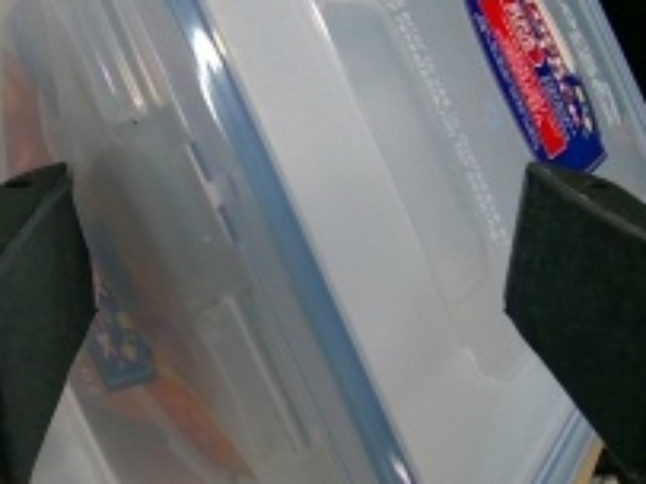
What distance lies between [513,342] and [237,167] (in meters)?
0.055

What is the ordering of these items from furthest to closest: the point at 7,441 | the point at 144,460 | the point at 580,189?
the point at 144,460, the point at 580,189, the point at 7,441

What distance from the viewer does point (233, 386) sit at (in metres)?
0.077

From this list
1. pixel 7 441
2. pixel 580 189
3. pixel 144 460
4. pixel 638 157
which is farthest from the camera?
pixel 638 157

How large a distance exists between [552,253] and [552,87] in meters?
0.071

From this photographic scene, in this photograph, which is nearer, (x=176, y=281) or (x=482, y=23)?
(x=176, y=281)

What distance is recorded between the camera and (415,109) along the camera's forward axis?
0.101 meters

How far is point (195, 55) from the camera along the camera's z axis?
0.225 feet

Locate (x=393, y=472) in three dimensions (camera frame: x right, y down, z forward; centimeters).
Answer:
(0.7, 2.4, 7.3)

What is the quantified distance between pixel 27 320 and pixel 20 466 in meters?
0.015

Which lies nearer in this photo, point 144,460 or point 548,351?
point 548,351

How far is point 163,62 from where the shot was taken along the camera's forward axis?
0.227ft

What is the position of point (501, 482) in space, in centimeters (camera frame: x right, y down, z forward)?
(2.2, 3.0, 8.9)

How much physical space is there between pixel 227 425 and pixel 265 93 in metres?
0.039

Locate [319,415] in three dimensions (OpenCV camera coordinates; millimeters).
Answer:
(-1, 18, 73)

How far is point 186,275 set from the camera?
7.5 centimetres

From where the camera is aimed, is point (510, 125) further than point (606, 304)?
Yes

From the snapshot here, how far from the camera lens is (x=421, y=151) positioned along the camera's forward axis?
0.099 meters

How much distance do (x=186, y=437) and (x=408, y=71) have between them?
62 mm

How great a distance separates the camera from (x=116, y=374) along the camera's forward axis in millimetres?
100

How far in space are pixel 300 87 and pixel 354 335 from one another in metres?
0.031

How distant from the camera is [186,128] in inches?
2.74

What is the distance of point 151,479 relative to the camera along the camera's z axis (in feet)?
0.374
